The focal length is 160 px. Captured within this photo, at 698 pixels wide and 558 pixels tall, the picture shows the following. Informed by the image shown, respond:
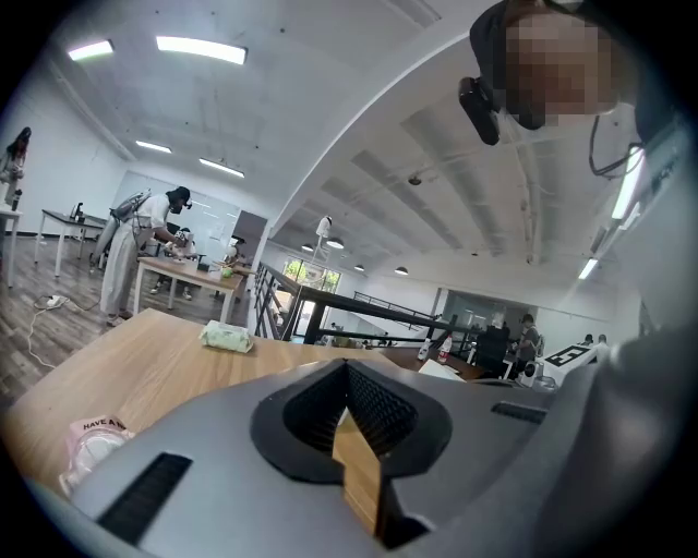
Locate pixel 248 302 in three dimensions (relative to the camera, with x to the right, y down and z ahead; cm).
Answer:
(-224.7, 53.4, 341.1)

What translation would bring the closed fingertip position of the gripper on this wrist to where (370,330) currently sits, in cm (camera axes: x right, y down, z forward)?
(81.2, 177.2, 550.9)

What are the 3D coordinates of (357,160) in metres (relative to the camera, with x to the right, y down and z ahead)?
(0.211, -2.441, 2.964)

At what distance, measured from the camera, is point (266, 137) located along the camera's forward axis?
9.021ft

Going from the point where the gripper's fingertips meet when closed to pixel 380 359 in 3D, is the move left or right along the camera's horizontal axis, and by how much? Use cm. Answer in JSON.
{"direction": "right", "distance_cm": 18.0}

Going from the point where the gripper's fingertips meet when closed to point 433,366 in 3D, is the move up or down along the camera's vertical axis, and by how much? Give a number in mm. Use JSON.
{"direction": "down", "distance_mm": 41}

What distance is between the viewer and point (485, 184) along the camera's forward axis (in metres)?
2.235

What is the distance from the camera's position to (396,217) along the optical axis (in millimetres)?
4487

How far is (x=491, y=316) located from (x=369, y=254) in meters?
4.919

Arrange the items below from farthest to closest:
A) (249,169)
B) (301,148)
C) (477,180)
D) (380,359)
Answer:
(249,169) → (301,148) → (477,180) → (380,359)

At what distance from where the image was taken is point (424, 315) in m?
5.119

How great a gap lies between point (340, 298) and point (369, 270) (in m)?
5.568

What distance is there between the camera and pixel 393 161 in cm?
270.2

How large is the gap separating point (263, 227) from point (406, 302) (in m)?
5.278

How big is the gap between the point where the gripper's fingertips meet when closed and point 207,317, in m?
2.877

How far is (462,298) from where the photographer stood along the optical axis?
511.5 centimetres

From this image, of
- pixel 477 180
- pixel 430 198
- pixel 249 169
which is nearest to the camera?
pixel 477 180

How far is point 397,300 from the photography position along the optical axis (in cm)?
571.2

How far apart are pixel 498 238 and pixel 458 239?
120.8cm

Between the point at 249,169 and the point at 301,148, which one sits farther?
the point at 249,169

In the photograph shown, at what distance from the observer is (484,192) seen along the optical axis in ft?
7.923

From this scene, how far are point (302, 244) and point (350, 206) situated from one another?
2493mm

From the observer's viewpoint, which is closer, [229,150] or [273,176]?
[229,150]

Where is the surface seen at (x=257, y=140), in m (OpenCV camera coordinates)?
(-2.042, -3.203, 2.840)

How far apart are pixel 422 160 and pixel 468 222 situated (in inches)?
88.60

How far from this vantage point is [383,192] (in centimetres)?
357.5

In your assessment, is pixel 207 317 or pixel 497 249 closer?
pixel 207 317
